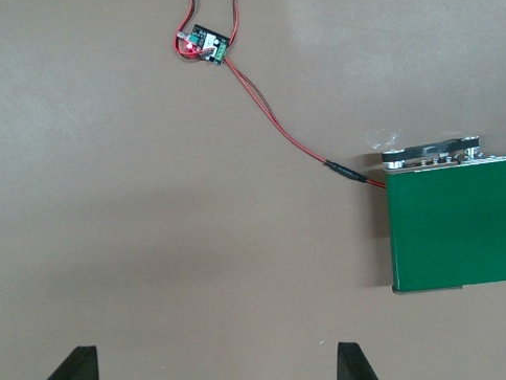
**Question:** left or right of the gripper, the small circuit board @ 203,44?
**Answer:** Left.

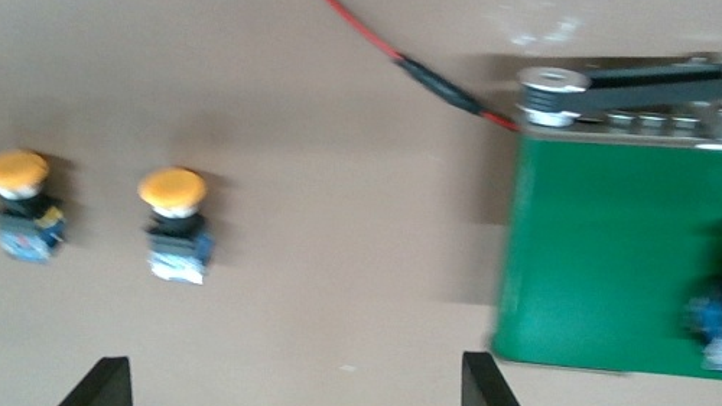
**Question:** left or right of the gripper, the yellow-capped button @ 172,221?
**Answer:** Left.

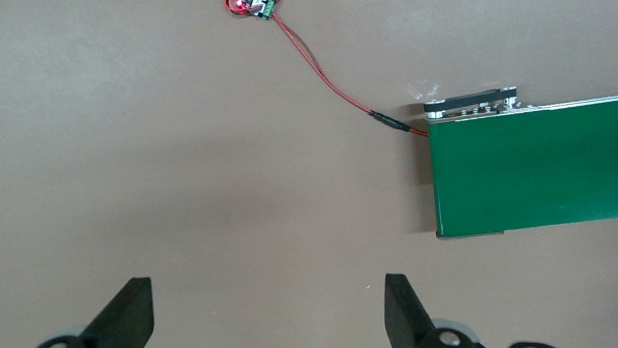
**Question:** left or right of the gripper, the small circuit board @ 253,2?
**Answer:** Left.

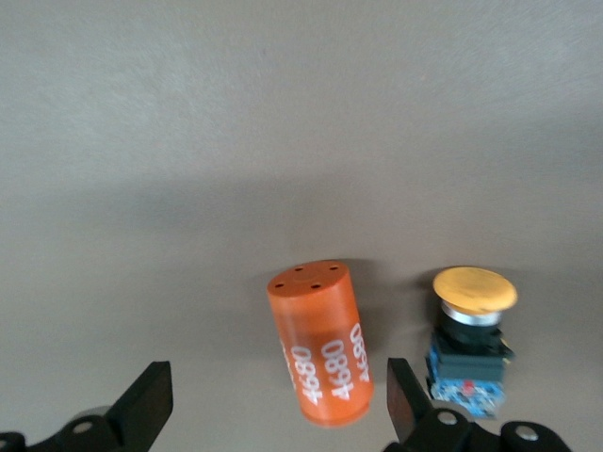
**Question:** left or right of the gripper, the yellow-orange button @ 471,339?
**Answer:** Right.

